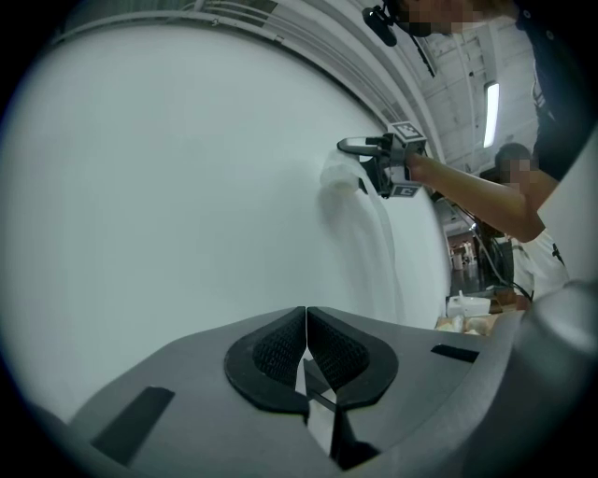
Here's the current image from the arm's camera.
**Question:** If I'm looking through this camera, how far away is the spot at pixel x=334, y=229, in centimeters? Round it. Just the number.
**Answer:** 29

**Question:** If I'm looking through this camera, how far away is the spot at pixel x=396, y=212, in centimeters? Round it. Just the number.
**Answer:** 57

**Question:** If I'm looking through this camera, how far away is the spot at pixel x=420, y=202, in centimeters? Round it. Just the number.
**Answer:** 110

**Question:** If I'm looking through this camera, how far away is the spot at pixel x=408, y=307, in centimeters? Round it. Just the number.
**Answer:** 45

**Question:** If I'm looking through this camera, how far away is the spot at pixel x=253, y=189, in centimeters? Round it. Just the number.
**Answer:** 20

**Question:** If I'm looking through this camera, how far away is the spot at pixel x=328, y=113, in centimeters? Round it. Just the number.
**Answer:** 46

